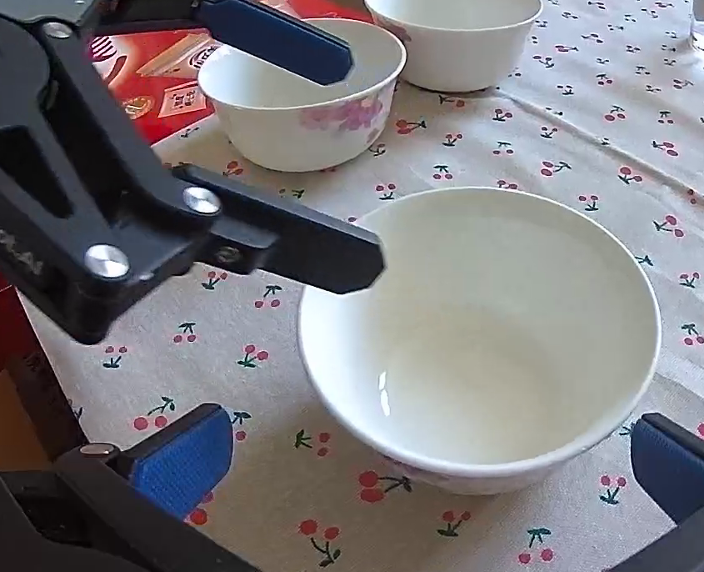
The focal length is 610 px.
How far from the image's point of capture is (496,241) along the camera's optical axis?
0.667 feet

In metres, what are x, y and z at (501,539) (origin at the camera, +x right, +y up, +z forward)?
(0.046, -0.082, 0.184)

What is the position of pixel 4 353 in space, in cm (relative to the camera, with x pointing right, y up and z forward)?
(-24.9, -4.8, 39.2)

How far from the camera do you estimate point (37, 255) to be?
10.0 cm

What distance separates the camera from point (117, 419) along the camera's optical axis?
228mm

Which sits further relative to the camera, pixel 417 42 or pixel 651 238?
pixel 417 42

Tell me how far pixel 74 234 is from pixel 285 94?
0.898ft

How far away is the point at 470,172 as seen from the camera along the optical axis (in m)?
0.32

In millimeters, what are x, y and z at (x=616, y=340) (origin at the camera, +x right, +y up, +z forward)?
(78, -17, 172)

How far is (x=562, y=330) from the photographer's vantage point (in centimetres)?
19.3

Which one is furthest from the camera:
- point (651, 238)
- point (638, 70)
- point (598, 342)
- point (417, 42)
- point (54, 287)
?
point (638, 70)

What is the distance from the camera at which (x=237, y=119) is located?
0.29m

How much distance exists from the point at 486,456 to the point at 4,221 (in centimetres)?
15.4

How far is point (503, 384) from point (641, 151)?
0.20m

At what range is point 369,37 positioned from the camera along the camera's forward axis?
332 millimetres

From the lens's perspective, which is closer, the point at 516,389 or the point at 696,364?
the point at 516,389

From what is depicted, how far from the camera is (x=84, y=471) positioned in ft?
0.29

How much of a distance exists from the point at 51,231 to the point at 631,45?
440 mm

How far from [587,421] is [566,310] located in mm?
40

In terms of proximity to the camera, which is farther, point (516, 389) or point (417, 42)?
point (417, 42)

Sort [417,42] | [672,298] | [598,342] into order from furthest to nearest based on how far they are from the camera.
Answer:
[417,42]
[672,298]
[598,342]

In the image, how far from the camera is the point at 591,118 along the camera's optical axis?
13.51 inches

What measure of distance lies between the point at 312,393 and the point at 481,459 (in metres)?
0.07
